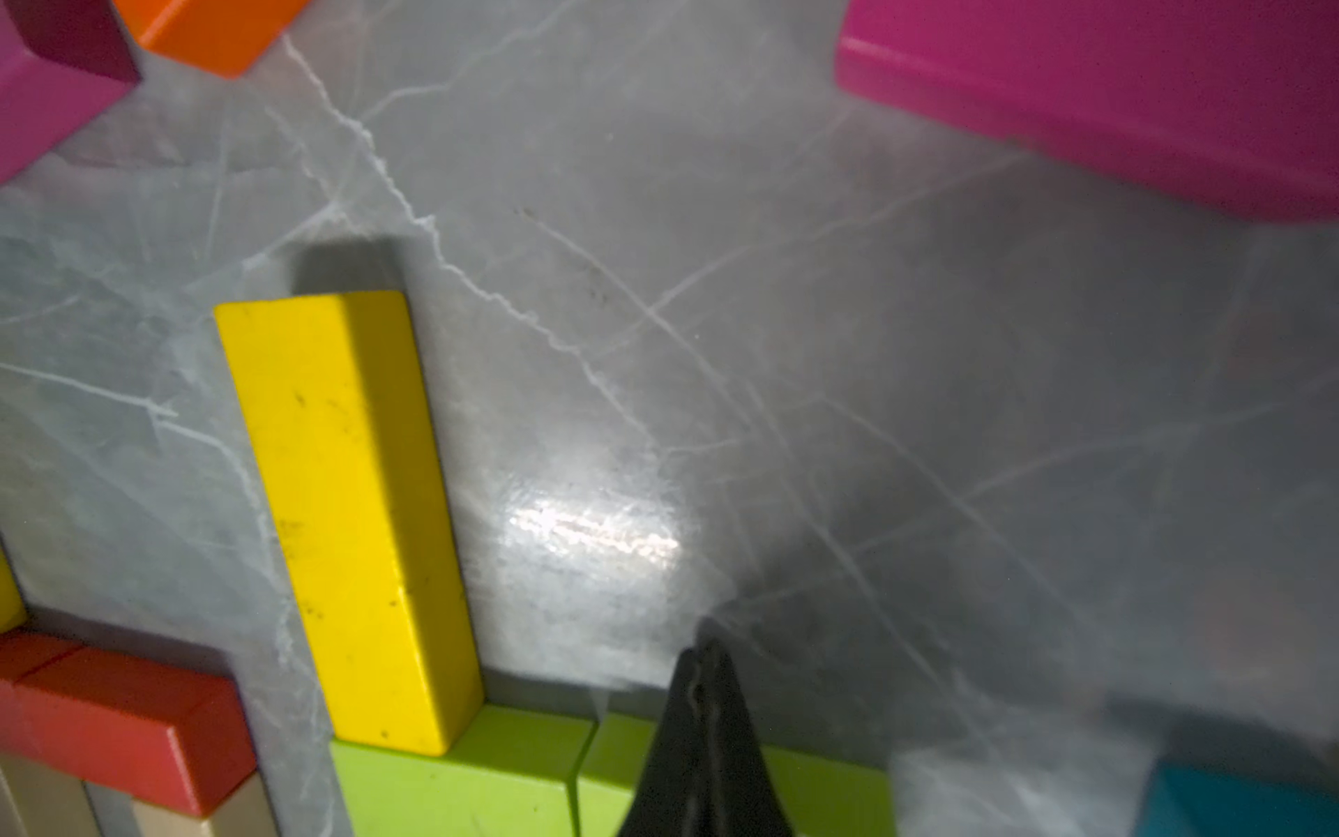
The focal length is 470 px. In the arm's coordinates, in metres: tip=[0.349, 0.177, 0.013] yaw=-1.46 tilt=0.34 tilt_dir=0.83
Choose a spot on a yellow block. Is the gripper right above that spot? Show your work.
Yellow block: pixel (323, 358)
Spot straight below the gripper: (690, 668)
Gap right in the image ~ -0.063 m
Gap up in the image ~ 0.060 m
Image right, in the arm's axes = (cos(yaw), sin(yaw)) = (cos(-1.46), sin(-1.46)) = (0.111, -0.994)
Image up, in the arm's axes = (-sin(yaw), cos(yaw)) = (0.994, 0.111)
Move = gap right * image right + gap up * image up = -0.063 * (0.111, -0.994) + 0.060 * (0.994, 0.111) = (0.053, 0.069) m
Goal = tip + move = (0.349, 0.177) + (0.053, 0.069) = (0.402, 0.246) m
Length of the move = sqrt(0.053**2 + 0.069**2) = 0.087 m
Lined up (within 0.02 m)? 0.087 >= 0.02, so no
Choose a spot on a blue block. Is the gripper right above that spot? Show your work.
Blue block: pixel (1197, 803)
Spot straight below the gripper: (690, 668)
Gap right in the image ~ 0.084 m
Gap up in the image ~ -0.003 m
Image right, in the arm's axes = (cos(yaw), sin(yaw)) = (cos(-1.46), sin(-1.46)) = (0.111, -0.994)
Image up, in the arm's axes = (-sin(yaw), cos(yaw)) = (0.994, 0.111)
Move = gap right * image right + gap up * image up = 0.084 * (0.111, -0.994) + (-0.003) * (0.994, 0.111) = (0.006, -0.084) m
Goal = tip + move = (0.349, 0.177) + (0.006, -0.084) = (0.355, 0.093) m
Length of the move = sqrt(0.006**2 + (-0.084)**2) = 0.084 m
Lined up (within 0.02 m)? 0.084 >= 0.02, so no
